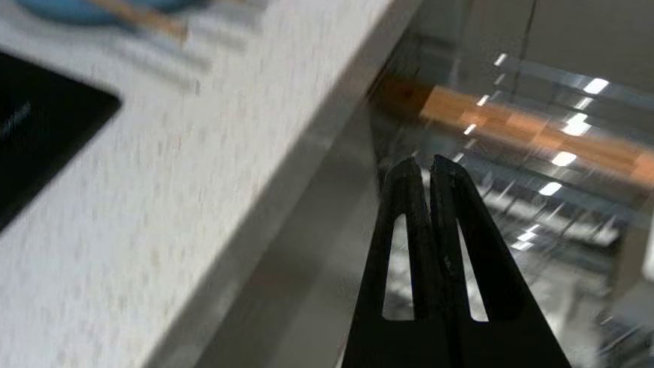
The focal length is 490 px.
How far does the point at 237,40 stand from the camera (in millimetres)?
310

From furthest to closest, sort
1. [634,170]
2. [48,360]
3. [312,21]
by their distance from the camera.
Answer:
[634,170] → [312,21] → [48,360]

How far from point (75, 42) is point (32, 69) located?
3.5 cm

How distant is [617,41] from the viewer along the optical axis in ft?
1.979

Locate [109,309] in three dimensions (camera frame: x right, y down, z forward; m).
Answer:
(-0.095, 0.055, 0.223)

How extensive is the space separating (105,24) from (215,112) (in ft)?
0.403

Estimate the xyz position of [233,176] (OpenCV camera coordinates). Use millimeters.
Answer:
(-47, -3, 252)

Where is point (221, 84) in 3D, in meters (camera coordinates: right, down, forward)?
(-0.061, -0.057, 0.290)

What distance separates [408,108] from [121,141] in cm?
41.2

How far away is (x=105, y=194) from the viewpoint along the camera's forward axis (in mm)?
259

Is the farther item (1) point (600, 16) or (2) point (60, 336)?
(1) point (600, 16)

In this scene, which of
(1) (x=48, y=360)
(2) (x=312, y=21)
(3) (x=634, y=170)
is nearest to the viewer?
(1) (x=48, y=360)

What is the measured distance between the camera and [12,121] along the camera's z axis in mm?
285

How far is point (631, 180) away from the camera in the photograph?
0.511 m

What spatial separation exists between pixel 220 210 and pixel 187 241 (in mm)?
21

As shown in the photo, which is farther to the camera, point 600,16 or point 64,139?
point 600,16

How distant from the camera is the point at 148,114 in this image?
286 mm

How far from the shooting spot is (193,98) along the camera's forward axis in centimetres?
28.7

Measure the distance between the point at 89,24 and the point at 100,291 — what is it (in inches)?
7.82

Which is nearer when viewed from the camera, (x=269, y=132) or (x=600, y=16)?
(x=269, y=132)

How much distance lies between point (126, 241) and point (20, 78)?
0.457ft

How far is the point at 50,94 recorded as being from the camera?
294 millimetres

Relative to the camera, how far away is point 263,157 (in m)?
0.255
